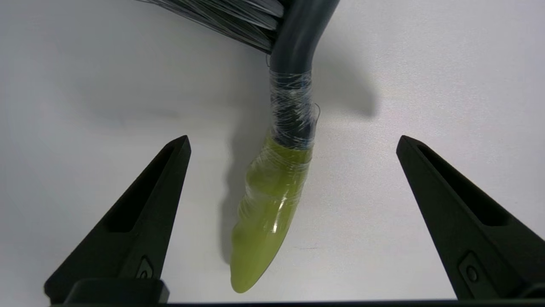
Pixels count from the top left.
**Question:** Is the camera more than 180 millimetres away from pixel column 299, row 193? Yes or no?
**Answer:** no

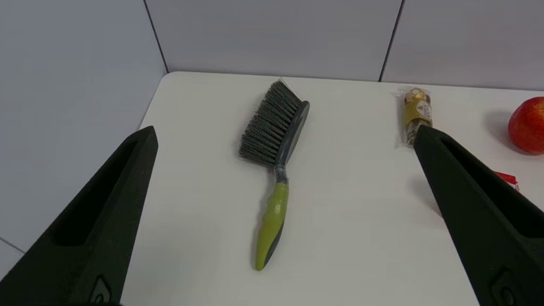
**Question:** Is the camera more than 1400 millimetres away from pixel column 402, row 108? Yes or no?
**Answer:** no

